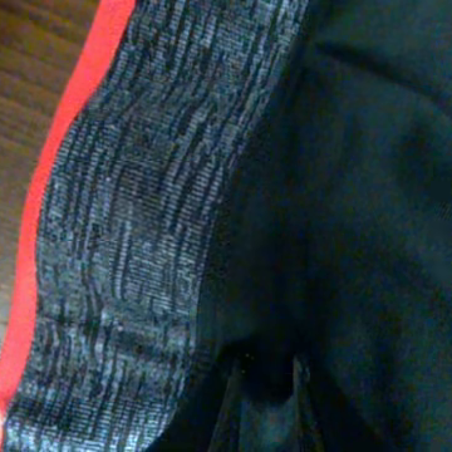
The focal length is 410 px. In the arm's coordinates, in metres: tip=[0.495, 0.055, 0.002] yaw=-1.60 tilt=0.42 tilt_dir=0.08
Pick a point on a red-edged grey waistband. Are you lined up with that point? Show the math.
Red-edged grey waistband: pixel (146, 215)
Spot straight below the gripper: (269, 360)
Offset right in the image ≈ -0.028 m
Offset up in the image ≈ 0.036 m
Image right, in the arm's axes = (cos(yaw), sin(yaw)) = (cos(-1.60), sin(-1.60)) = (-0.029, -1.000)
Image up, in the arm's axes = (-sin(yaw), cos(yaw)) = (1.000, -0.029)
Move = offset right × image right + offset up × image up = -0.028 × (-0.029, -1.000) + 0.036 × (1.000, -0.029) = (0.037, 0.027) m
Target = tip + move = (0.495, 0.055) + (0.037, 0.027) = (0.532, 0.082) m
Length of the move = √(0.037² + 0.027²) = 0.046 m
Lined up (within 0.02 m)? 0.046 ≥ 0.02, so no
